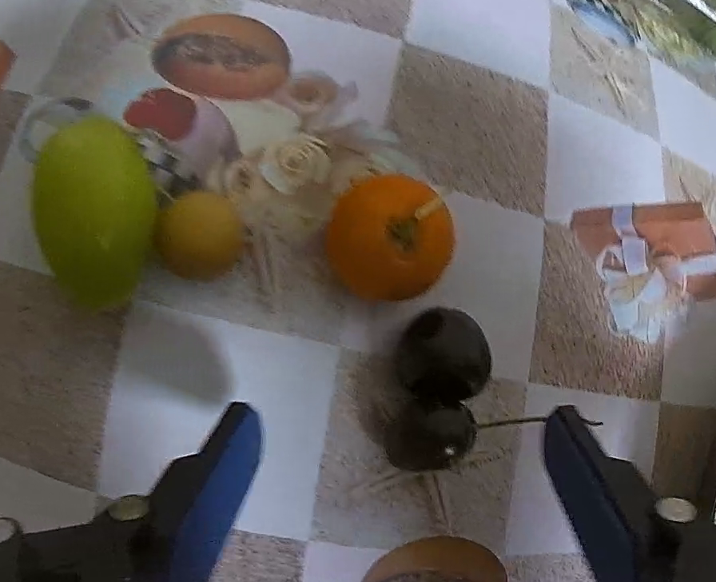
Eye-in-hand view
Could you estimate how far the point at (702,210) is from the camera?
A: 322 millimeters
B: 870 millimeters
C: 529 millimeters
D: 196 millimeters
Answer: D
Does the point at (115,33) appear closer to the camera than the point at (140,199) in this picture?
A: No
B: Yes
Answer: A
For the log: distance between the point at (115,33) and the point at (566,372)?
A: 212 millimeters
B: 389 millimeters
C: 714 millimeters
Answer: A
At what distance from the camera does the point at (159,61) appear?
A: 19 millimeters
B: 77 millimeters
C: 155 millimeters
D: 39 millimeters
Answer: C
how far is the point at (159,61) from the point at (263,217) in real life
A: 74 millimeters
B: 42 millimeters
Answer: A
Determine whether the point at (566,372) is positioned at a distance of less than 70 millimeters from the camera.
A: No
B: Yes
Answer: A
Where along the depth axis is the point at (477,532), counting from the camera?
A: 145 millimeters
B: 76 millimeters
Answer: A
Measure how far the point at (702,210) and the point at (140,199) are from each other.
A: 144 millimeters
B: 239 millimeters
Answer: B
